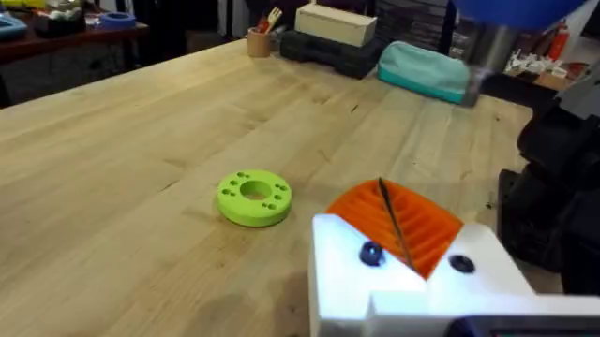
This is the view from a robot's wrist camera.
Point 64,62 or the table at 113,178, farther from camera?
point 64,62
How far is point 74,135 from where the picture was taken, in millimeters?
479 mm
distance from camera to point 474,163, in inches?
22.9 in
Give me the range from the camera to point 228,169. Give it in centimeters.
46.5 cm
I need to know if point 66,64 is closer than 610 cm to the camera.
yes
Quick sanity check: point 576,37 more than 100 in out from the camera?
no
